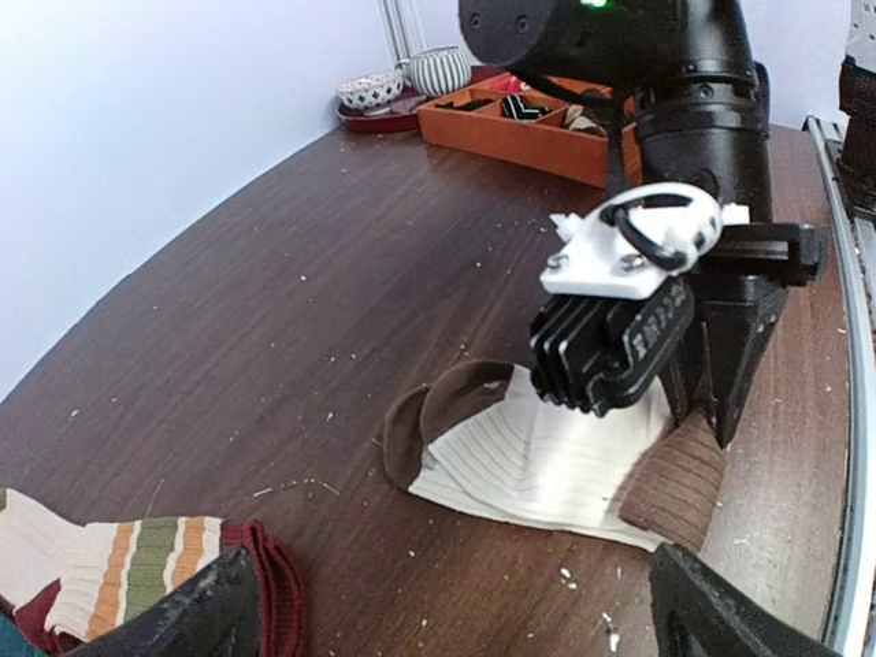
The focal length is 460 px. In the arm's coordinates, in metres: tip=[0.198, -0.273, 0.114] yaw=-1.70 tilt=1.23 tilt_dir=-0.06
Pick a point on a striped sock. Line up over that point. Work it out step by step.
Striped sock: at (130, 568)
Spot straight below the gripper: (500, 640)
Error right in the picture: about -0.204 m
Error up in the picture: about 0.017 m
Picture right, in the arm's axes = (cos(yaw), sin(yaw)) = (cos(-1.70), sin(-1.70)) = (-0.129, -0.992)
Picture up, in the arm's axes = (-sin(yaw), cos(yaw)) = (0.992, -0.129)
Move = error right * picture right + error up * picture up = -0.204 * (-0.129, -0.992) + 0.017 * (0.992, -0.129) = (0.043, 0.200) m
Target = tip + move = (0.198, -0.273) + (0.043, 0.200) = (0.241, -0.073) m
Distance to move = sqrt(0.043^2 + 0.200^2) = 0.205 m
Already lined up (within 0.02 m)? 0.205 >= 0.02, so no
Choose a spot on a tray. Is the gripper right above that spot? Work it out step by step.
Tray: at (513, 130)
Spot straight below the gripper: (500, 640)
Error right in the picture: about 0.047 m
Error up in the picture: about 0.431 m
Picture right, in the arm's axes = (cos(yaw), sin(yaw)) = (cos(-1.70), sin(-1.70)) = (-0.129, -0.992)
Picture up, in the arm's axes = (-sin(yaw), cos(yaw)) = (0.992, -0.129)
Move = error right * picture right + error up * picture up = 0.047 * (-0.129, -0.992) + 0.431 * (0.992, -0.129) = (0.421, -0.102) m
Target = tip + move = (0.198, -0.273) + (0.421, -0.102) = (0.619, -0.375) m
Distance to move = sqrt(0.421^2 + (-0.102)^2) = 0.433 m
Lined up (within 0.02 m)? 0.433 >= 0.02, so no
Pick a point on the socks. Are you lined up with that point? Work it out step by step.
Socks: at (527, 459)
Spot straight below the gripper: (500, 640)
Error right in the picture: about 0.018 m
Error up in the picture: about 0.088 m
Picture right, in the arm's axes = (cos(yaw), sin(yaw)) = (cos(-1.70), sin(-1.70)) = (-0.129, -0.992)
Picture up, in the arm's axes = (-sin(yaw), cos(yaw)) = (0.992, -0.129)
Move = error right * picture right + error up * picture up = 0.018 * (-0.129, -0.992) + 0.088 * (0.992, -0.129) = (0.085, -0.029) m
Target = tip + move = (0.198, -0.273) + (0.085, -0.029) = (0.283, -0.302) m
Distance to move = sqrt(0.085^2 + (-0.029)^2) = 0.090 m
Lined up (within 0.02 m)? 0.090 >= 0.02, so no
